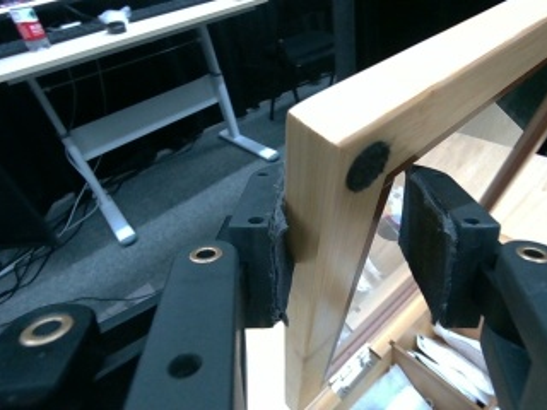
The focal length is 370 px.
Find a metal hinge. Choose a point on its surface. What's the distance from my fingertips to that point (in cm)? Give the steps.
Where the fingertips would meet: at (354, 211), depth ≈ 11.2 cm
Metal hinge: at (342, 381), depth ≈ 24.3 cm
Forward = object depth − fingertip depth = 24.3 − 11.2 = 13.1 cm
Right of the fingertips ≈ 0.4 cm
Down from the fingertips ≈ 11.4 cm
Distance = √(forward² + right² + down²) = √(13.1² + 0.4² + 11.4²) = 17.4 cm
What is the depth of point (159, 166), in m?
2.03
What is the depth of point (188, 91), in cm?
192.9
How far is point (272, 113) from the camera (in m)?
2.31
